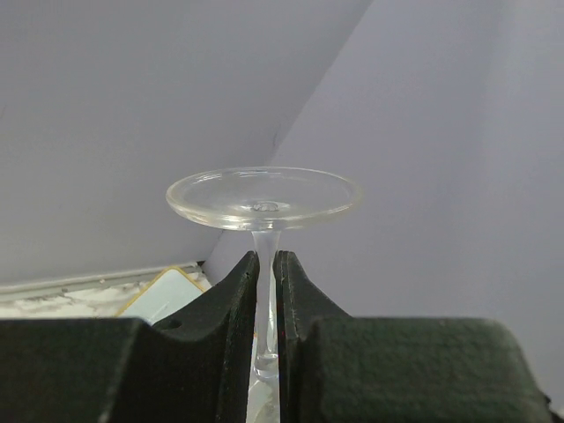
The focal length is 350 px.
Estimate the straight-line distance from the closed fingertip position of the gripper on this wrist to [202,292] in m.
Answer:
0.56

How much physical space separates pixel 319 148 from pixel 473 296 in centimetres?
42.9

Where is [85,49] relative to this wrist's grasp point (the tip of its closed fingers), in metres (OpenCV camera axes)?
(-0.251, -0.234, 0.293)

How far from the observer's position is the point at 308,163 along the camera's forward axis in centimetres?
80.1

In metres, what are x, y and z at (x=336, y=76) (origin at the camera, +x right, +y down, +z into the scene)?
(0.112, -0.308, 0.757)

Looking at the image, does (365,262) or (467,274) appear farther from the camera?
(365,262)

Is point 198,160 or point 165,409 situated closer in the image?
point 165,409

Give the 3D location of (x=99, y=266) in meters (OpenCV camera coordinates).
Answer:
(-0.398, 0.108, 0.733)

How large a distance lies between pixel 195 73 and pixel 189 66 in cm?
1.8

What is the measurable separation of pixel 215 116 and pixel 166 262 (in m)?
0.41

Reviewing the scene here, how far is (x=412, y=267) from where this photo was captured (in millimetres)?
665

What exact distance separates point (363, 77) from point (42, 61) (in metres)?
0.56

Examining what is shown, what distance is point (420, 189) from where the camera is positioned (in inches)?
25.73

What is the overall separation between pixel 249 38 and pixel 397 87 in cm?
30.1

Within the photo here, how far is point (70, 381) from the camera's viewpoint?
30 millimetres

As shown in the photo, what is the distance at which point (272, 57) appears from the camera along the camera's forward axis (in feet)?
2.13

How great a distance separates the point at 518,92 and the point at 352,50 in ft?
1.08

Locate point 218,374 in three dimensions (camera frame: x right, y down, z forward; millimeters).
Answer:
(-12, 29, 63)

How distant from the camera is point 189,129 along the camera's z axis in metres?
0.64

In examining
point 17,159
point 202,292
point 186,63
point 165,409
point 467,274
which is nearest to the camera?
point 165,409

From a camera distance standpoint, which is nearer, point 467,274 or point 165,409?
point 165,409

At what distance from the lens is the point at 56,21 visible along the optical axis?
0.40 metres

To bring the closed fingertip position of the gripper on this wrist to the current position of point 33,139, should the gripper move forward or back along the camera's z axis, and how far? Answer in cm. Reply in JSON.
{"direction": "forward", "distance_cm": 32.6}

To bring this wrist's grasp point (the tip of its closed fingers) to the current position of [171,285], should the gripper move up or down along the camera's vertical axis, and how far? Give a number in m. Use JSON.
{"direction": "down", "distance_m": 0.112}

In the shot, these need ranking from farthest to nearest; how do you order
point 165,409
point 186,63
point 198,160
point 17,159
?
1. point 198,160
2. point 186,63
3. point 17,159
4. point 165,409

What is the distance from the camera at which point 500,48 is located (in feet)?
1.88

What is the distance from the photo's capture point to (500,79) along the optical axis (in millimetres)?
574
